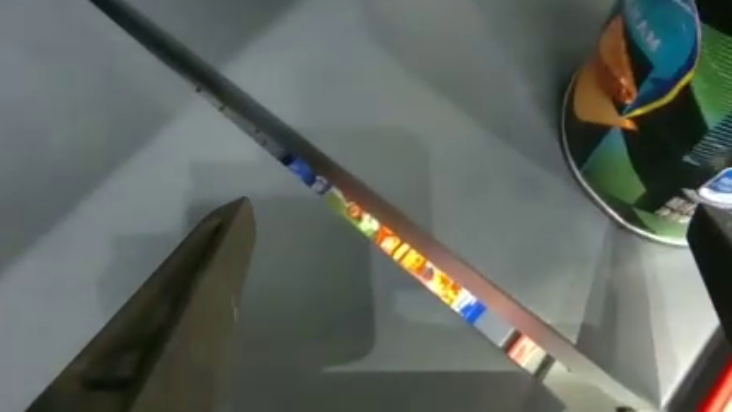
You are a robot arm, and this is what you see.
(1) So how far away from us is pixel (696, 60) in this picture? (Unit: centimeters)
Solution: 9.8 centimeters.
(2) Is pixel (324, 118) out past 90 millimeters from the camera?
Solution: Yep.
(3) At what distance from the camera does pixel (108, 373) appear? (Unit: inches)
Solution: 3.2 inches.
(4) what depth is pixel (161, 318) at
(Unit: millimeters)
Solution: 91 millimeters.
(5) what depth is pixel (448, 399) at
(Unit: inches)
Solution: 5.3 inches.
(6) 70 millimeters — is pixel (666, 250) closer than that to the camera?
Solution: Nope.
